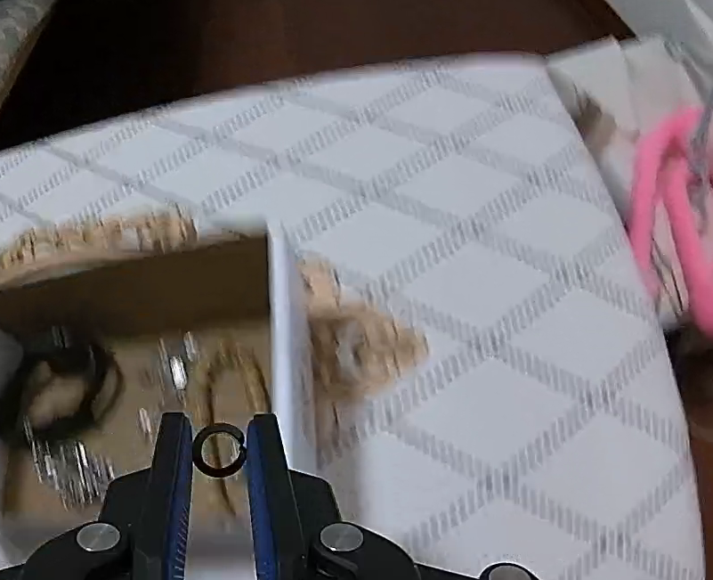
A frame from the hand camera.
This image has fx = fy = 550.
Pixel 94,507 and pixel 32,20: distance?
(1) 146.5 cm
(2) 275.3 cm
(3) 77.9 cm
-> (3) 77.9 cm
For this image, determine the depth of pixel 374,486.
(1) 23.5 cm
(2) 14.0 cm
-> (1) 23.5 cm
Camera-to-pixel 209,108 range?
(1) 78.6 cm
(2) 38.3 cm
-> (2) 38.3 cm
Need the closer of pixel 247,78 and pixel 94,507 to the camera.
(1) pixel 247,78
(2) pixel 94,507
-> (2) pixel 94,507
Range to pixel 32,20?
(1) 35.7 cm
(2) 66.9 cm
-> (2) 66.9 cm
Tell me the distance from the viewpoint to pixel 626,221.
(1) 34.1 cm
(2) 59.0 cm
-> (2) 59.0 cm
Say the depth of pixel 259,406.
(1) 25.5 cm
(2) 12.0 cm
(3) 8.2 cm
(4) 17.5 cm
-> (1) 25.5 cm
